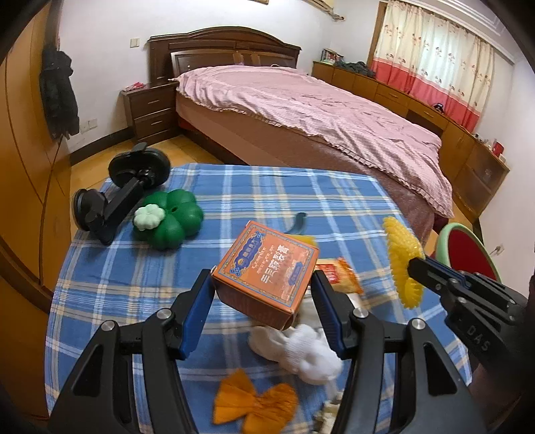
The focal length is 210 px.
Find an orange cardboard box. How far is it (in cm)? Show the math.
Location: (262, 277)
Opposite edges: (224, 257), (304, 292)
Apparent size = sqrt((304 - 224)^2 + (292 - 257)^2) = 87 px
Real size: about 4.6 cm
Depth = focal length * real size / apparent size = 210 * 4.6 / 87 = 11.1 cm
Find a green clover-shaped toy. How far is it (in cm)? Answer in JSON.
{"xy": [179, 214], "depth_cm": 23.3}
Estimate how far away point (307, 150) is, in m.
0.82
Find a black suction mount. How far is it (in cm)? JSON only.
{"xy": [140, 169], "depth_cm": 25.6}
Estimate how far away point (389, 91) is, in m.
2.06
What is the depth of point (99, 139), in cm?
131.6
